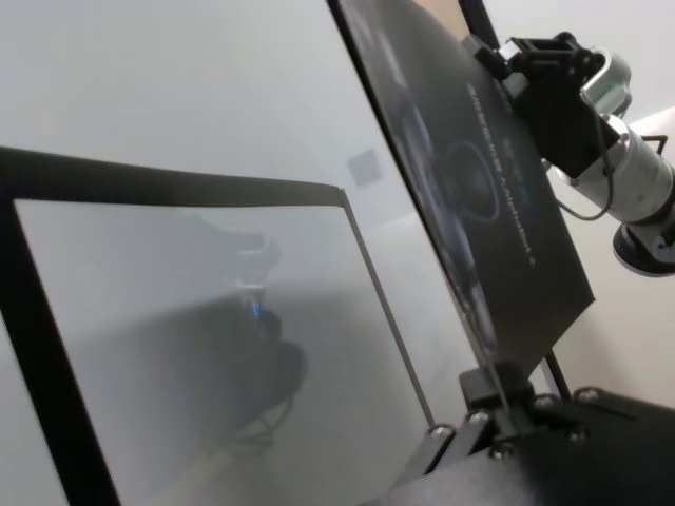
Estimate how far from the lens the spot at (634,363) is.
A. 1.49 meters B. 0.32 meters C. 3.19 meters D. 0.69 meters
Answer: A
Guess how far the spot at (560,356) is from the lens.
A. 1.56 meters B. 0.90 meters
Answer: A
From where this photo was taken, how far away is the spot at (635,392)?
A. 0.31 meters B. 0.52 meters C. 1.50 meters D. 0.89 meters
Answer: C
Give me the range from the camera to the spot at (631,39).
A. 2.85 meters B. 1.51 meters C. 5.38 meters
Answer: B
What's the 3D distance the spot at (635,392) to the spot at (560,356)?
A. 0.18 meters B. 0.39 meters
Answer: A
